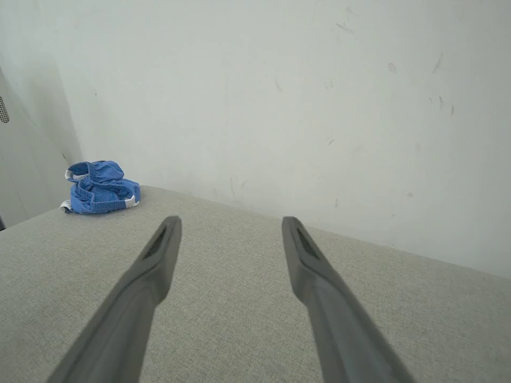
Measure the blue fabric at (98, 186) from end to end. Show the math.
True size ≈ 12.9 cm
Edges: (71, 189), (138, 184)
Size in pixels = √((138 − 71)² + (189 − 184)²) = 67 px
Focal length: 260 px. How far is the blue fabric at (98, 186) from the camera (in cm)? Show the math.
Distance from the camera = focal length × true size / size in pixels = 260 × 12.9 / 67 = 50.1 cm
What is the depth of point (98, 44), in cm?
77.3
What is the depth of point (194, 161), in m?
0.73
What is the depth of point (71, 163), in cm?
112.6
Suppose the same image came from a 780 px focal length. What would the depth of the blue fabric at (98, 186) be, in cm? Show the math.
Distance from the camera = focal length × true size / size in pixels = 780 × 12.9 / 67 = 150.2 cm
